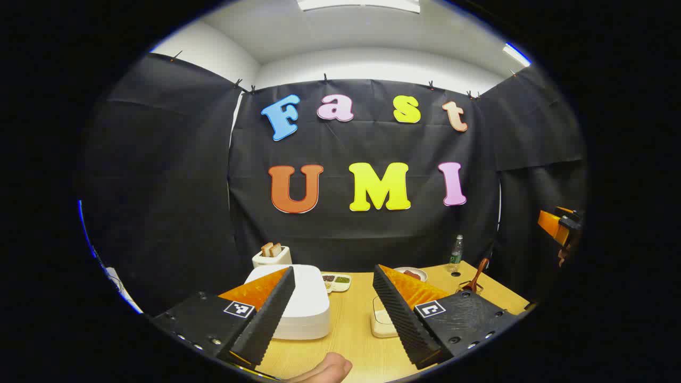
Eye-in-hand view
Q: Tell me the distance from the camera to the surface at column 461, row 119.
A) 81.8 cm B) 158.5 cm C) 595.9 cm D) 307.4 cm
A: A
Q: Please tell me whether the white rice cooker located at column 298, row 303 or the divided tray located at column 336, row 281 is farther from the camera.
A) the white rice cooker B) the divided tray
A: B
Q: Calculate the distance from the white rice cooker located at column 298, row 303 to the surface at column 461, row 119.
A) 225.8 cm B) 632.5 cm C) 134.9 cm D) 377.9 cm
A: C
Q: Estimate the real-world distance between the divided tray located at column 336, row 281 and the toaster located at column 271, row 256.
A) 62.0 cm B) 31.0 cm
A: B
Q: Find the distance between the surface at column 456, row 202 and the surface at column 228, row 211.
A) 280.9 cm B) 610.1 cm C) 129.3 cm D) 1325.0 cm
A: C
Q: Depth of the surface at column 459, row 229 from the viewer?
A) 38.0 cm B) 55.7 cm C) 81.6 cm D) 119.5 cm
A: C
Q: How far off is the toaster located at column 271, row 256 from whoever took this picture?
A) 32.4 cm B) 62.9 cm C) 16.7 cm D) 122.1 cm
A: B
